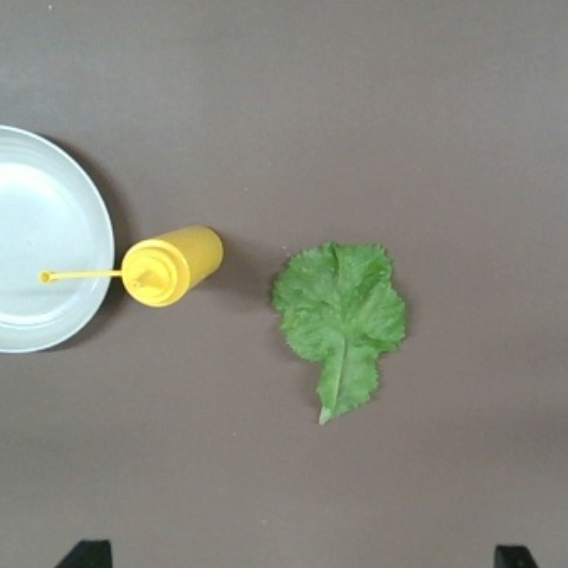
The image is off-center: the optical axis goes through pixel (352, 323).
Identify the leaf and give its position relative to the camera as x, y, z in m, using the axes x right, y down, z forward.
(-0.009, -0.011, 0.583)

